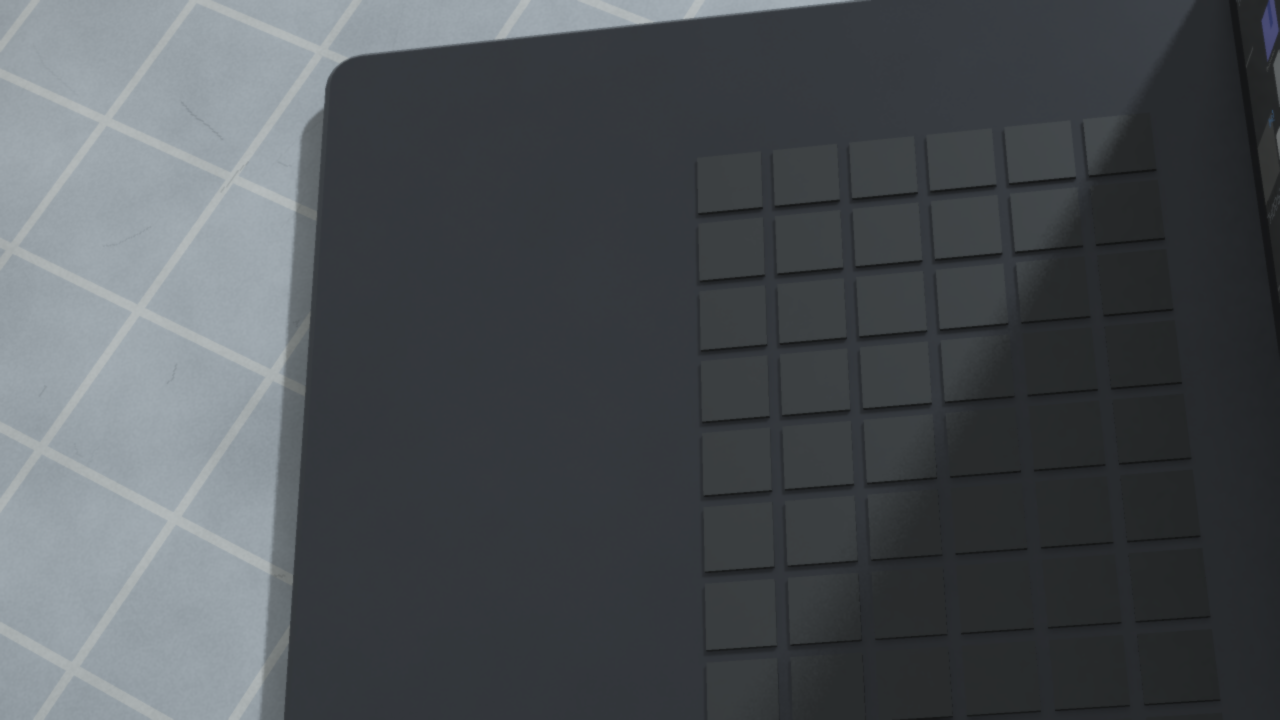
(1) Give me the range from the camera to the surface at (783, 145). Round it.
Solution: That's 0.60 m.
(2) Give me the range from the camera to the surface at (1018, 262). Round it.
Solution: That's 0.57 m.
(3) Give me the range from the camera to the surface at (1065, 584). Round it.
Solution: That's 0.53 m.
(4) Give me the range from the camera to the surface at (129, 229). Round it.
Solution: That's 0.64 m.
